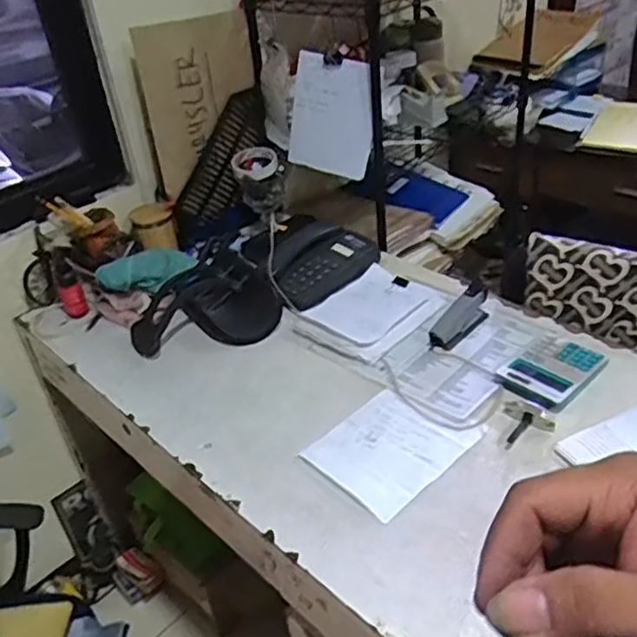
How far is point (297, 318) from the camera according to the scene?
1146 millimetres

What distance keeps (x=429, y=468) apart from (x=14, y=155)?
2233 millimetres

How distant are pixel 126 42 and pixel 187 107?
0.151 m

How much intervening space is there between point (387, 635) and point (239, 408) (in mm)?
415

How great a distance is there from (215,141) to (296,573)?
2.843 ft

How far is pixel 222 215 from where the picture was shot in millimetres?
1389

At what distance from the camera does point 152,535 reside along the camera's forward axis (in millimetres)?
1419

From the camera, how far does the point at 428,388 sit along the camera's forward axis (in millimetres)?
984

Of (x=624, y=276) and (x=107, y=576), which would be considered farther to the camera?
(x=107, y=576)

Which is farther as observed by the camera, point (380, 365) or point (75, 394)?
point (75, 394)

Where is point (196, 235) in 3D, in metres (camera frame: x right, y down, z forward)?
(-0.257, -0.175, 1.400)

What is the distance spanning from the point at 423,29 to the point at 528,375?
1.030 meters

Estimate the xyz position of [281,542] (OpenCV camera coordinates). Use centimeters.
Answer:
(-4.5, 27.1, 80.1)

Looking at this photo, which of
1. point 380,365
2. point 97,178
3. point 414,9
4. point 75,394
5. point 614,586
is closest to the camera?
point 614,586

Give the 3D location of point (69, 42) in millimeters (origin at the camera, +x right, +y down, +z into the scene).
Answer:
(-445, -493, 1186)

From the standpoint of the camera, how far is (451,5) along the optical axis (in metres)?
1.524

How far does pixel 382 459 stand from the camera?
0.886m

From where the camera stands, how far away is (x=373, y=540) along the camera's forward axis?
788 mm

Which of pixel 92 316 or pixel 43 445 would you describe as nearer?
pixel 92 316

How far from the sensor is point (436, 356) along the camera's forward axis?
3.379 ft

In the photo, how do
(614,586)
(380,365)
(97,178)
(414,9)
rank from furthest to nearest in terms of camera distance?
(414,9), (97,178), (380,365), (614,586)

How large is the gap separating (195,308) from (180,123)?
379 mm

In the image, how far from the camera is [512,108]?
160.1 cm
